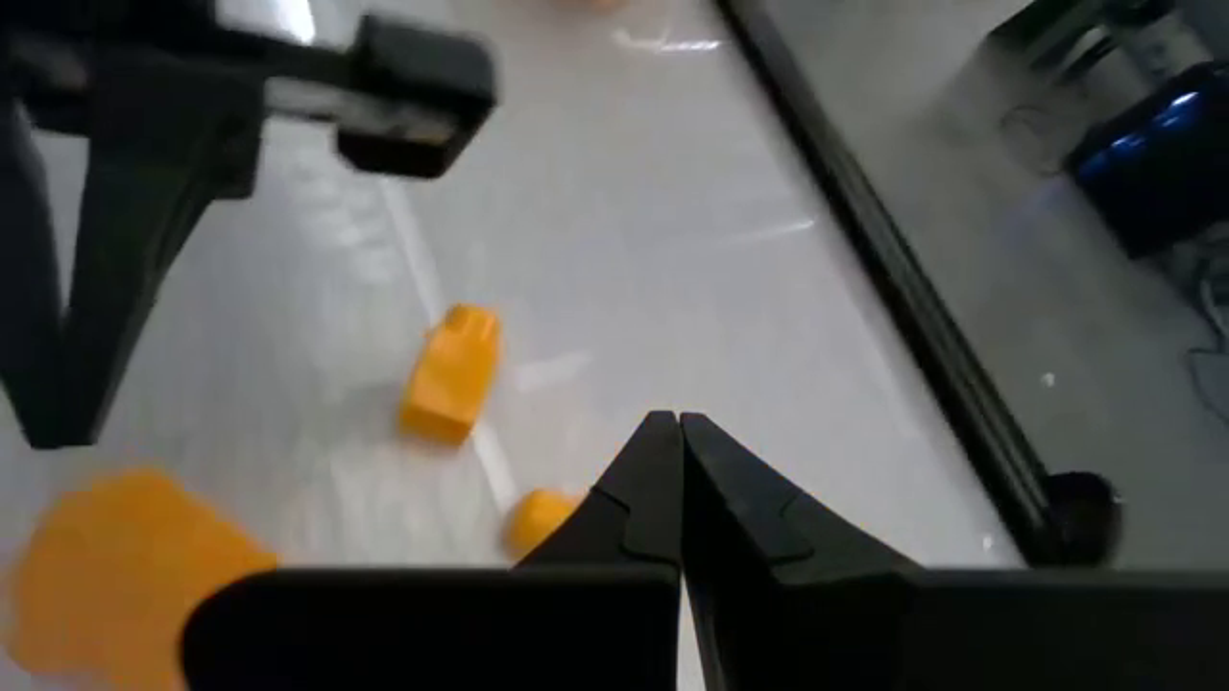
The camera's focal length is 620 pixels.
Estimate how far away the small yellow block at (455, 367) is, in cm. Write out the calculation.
Actual size: about 6.0 cm
Endpoints: (427, 436), (481, 307)
Size in the image = sqrt((481 - 427)^2 + (436 - 307)^2) = 140 px
Depth = focal length * actual size / size in the image = 620 * 6.0 / 140 = 26.6 cm
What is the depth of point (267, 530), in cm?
24.1
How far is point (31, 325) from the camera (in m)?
0.119
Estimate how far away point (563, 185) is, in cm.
36.5
